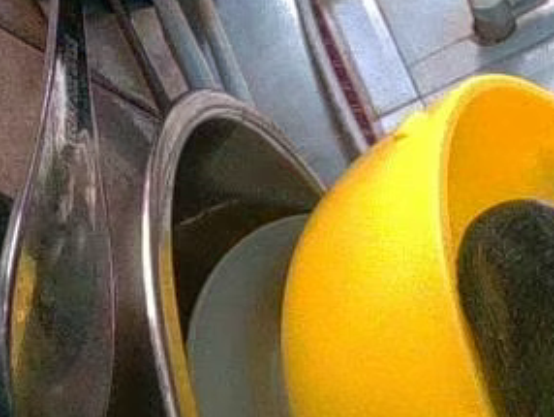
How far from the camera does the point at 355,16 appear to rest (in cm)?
66.9

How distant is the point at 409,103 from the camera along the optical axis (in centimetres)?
63.8

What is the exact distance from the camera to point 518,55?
0.61m

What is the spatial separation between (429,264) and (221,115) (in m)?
0.08

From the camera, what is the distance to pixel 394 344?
110mm

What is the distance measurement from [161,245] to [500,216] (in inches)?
1.86

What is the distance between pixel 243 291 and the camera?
160 millimetres

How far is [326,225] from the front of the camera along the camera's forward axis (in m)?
0.14

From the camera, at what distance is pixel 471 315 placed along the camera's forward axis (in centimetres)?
10.4

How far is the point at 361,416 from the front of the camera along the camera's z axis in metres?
0.11

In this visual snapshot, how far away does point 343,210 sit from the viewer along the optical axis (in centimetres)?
13.2

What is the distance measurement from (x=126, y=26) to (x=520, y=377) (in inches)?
5.89

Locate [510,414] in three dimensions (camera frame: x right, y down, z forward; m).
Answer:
(0.026, 0.024, 0.095)

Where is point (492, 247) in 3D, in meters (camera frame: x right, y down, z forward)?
(0.025, 0.005, 0.097)

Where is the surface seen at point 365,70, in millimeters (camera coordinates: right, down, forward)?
(70, -114, 659)
